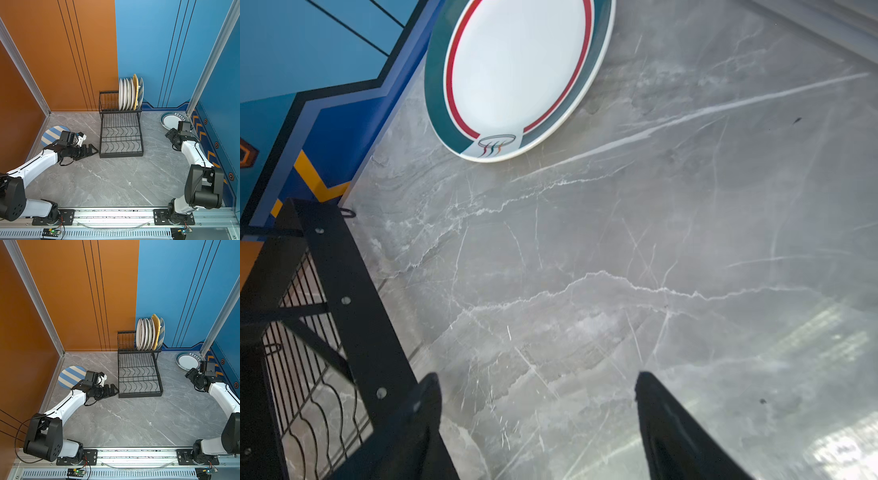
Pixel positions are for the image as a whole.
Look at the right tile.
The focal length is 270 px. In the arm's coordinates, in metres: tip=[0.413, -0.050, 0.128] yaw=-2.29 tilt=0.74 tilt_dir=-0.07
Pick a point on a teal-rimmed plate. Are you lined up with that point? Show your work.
Teal-rimmed plate: at (516, 71)
Spot straight below the gripper: (618, 325)
Error right in the image: about -0.090 m
Error up in the image: about 0.214 m
Image right, in the arm's axes = (cos(yaw), sin(yaw)) = (cos(-2.29), sin(-2.29)) = (-0.659, -0.752)
Image up, in the arm's axes = (-sin(yaw), cos(yaw)) = (0.752, -0.659)
Move = error right * image right + error up * image up = -0.090 * (-0.659, -0.752) + 0.214 * (0.752, -0.659) = (0.220, -0.073) m
Goal = tip + move = (0.413, -0.050) + (0.220, -0.073) = (0.633, -0.123) m
Length of the move = sqrt(0.220^2 + (-0.073)^2) = 0.232 m
Lined up (within 0.02 m)? 0.232 >= 0.02, so no
